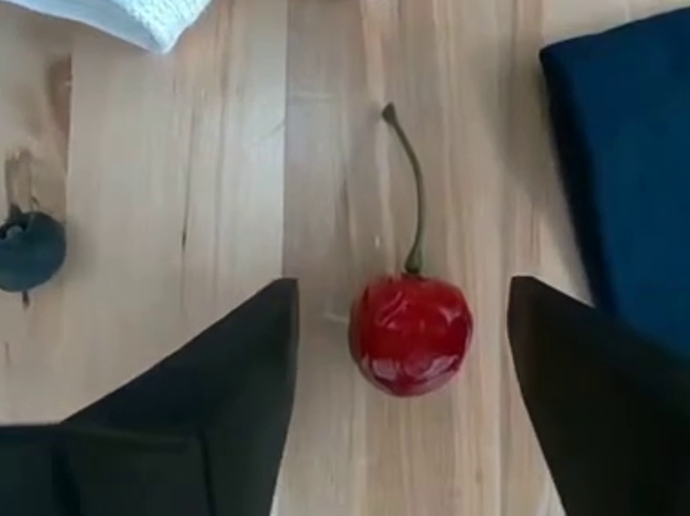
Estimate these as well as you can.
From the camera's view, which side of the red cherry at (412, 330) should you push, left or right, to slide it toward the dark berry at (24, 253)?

Right

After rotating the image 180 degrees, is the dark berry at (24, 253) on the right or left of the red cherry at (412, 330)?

Right

